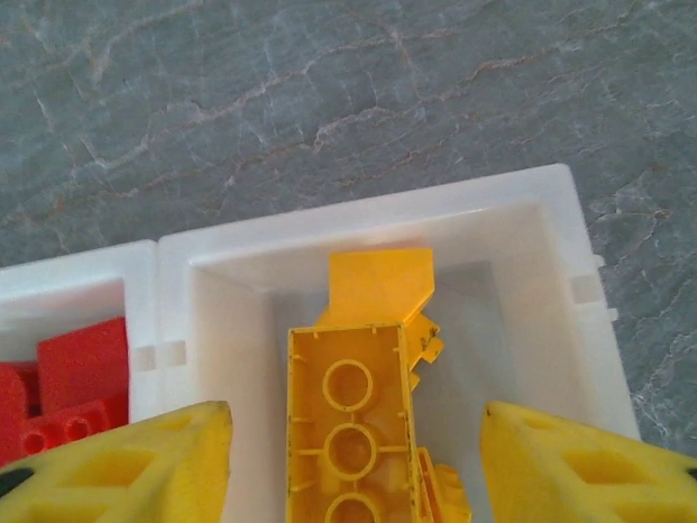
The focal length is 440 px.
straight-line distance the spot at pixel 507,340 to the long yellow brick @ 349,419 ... 9.0 centimetres
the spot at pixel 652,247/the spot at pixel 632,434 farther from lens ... the spot at pixel 652,247
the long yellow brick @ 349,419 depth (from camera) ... 12.0 centimetres
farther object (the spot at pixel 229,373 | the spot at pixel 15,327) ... the spot at pixel 15,327
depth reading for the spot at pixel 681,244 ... 18.2 centimetres
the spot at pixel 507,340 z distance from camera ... 18.1 centimetres
